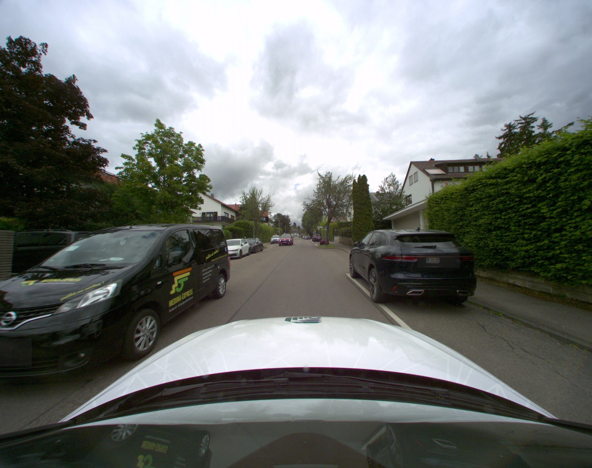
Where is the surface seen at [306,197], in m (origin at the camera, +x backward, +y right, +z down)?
(-28.00, 0.82, -4.44)

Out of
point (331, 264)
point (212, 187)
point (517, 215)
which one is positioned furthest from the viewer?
point (212, 187)

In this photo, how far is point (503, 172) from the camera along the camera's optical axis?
5408mm

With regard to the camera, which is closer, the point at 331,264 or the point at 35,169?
the point at 331,264

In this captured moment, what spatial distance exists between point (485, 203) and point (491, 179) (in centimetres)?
62

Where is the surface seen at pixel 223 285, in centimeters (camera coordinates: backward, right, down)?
(-603, -208, 141)

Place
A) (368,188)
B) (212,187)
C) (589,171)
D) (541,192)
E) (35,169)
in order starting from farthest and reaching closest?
(368,188) → (212,187) → (35,169) → (541,192) → (589,171)

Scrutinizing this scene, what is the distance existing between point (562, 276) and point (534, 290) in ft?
4.21

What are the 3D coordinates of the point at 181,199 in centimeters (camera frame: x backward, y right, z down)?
(-1572, -842, -231)

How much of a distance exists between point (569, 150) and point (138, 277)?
7455mm

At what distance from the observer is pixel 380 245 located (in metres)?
5.01

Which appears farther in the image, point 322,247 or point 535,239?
point 322,247

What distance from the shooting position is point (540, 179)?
15.1 ft

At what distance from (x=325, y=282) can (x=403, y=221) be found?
643 inches

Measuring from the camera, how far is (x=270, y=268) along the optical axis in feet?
33.7

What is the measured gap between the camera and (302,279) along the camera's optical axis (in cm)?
762

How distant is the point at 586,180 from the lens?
3.73 meters

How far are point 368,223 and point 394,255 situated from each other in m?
19.1

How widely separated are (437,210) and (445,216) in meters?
0.64

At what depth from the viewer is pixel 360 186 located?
23.0 metres

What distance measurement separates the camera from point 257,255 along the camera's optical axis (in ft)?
57.0

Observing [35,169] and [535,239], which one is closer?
[535,239]

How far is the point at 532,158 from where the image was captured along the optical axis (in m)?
4.70
